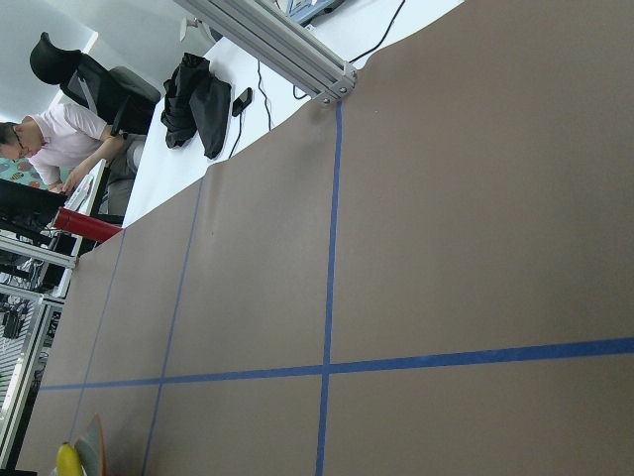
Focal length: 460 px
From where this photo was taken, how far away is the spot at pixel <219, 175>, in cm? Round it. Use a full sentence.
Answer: The spot at pixel <219, 175> is at a depth of 87 cm.
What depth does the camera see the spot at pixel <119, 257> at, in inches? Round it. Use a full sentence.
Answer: From where the picture was taken, the spot at pixel <119, 257> is about 46 in away.
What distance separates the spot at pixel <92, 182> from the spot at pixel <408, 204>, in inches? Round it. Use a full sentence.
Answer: The 3D distance between the spot at pixel <92, 182> and the spot at pixel <408, 204> comes to 82 in.
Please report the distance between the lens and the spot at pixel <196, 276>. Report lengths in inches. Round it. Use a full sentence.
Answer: Relative to the camera, the spot at pixel <196, 276> sits at a depth of 32 in.
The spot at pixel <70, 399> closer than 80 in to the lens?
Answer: yep
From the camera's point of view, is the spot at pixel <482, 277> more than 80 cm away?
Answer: nope
